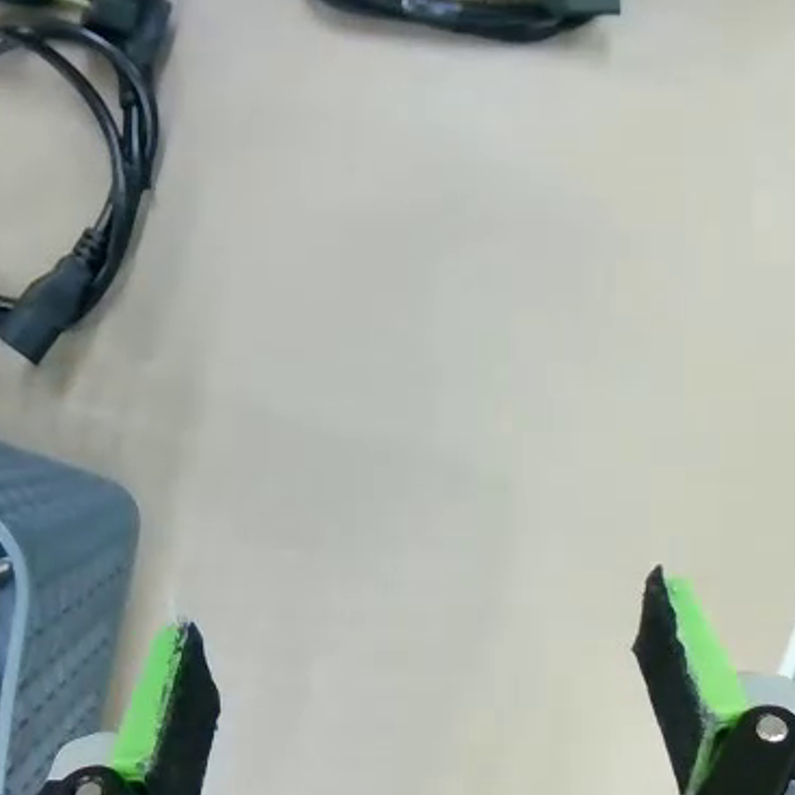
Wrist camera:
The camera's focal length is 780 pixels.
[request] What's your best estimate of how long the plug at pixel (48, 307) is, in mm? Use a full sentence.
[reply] The length of the plug at pixel (48, 307) is about 56 millimetres.
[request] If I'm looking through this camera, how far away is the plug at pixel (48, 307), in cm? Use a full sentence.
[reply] In this image, the depth of the plug at pixel (48, 307) is roughly 30.4 centimetres.
